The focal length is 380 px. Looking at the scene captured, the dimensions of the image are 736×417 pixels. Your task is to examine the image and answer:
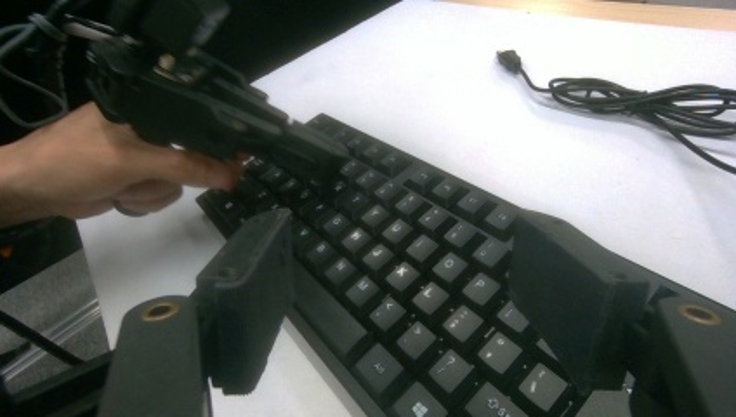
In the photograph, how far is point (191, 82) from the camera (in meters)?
0.194

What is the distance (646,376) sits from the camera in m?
0.062

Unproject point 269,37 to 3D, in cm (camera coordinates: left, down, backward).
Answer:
(13.0, -23.1, -50.4)

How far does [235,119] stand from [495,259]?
5.93 inches

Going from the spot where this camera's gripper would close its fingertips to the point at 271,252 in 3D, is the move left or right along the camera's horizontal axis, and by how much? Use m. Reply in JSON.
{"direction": "left", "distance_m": 0.030}

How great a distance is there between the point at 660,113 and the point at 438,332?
21.6cm

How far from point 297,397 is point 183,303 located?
13.5 cm

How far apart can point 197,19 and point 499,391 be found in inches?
8.19

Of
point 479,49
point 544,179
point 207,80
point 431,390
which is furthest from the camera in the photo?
point 479,49

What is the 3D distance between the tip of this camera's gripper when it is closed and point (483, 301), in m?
0.077

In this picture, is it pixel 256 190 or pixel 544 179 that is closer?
pixel 544 179

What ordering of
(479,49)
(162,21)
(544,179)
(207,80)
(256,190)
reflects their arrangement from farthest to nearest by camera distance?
1. (479,49)
2. (256,190)
3. (544,179)
4. (207,80)
5. (162,21)

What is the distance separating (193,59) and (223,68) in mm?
22

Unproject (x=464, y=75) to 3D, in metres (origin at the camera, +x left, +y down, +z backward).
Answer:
(-0.092, -0.126, -0.354)

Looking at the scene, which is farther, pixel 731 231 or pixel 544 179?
pixel 544 179

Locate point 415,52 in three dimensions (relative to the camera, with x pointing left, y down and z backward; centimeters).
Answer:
(-5.3, -17.1, -40.9)

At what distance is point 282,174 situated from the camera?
271 mm

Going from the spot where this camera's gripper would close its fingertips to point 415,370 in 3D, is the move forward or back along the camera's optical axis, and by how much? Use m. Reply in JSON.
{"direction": "forward", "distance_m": 0.044}

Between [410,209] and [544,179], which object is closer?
[410,209]

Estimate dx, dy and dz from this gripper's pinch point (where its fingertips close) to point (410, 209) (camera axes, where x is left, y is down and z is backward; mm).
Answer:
(-16, -9, -104)

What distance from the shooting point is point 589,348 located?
7.0 cm

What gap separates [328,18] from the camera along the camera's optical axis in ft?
1.809

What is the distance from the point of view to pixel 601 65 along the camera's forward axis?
31.6cm

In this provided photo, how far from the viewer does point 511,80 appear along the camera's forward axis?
32.9 cm

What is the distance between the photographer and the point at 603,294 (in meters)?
0.066

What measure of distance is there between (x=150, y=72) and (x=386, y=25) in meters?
0.369

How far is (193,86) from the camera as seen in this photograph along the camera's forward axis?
7.74 inches
